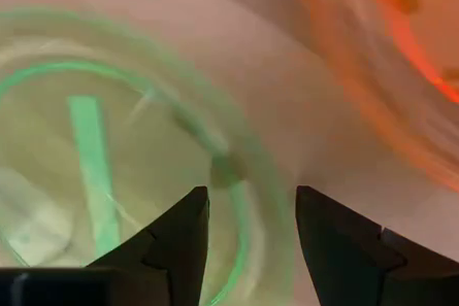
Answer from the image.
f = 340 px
* **sideways offset of the orange plate at (430,68) from fingertips (centimeters; positive means right):** +4
* **wrist image vertical delta from the tool axis to the orange plate at (430,68) (centimeters; positive means down):** -4
